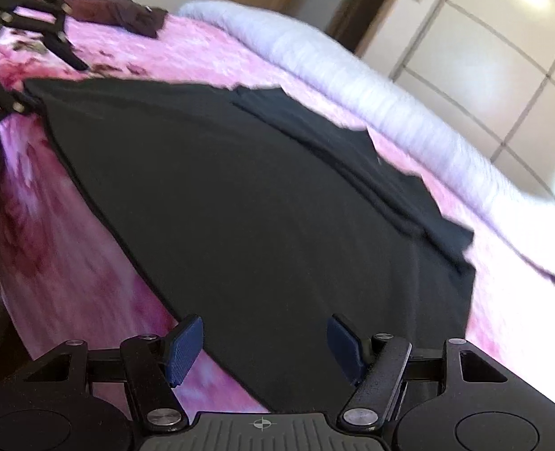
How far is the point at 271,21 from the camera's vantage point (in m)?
0.96

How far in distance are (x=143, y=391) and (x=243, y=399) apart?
0.10m

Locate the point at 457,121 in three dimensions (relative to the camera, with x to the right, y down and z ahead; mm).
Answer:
(1019, -597, 1640)

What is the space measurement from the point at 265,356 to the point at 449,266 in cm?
29.3

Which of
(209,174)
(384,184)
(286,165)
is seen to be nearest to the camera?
(209,174)

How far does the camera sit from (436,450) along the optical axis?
0.04 meters

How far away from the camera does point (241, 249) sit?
0.738 feet

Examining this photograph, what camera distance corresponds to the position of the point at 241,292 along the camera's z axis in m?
0.20

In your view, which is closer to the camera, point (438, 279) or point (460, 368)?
point (460, 368)

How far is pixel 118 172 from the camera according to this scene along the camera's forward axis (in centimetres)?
22.2

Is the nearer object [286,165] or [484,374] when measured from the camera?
[484,374]

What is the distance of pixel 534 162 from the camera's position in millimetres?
1425

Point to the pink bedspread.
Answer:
(218,52)

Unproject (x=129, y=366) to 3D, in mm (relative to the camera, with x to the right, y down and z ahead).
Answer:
(-36, 34, 71)

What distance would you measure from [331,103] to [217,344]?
2.570 feet

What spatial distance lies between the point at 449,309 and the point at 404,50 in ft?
6.14

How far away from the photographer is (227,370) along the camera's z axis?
15.8 centimetres

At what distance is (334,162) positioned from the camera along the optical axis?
0.43 metres
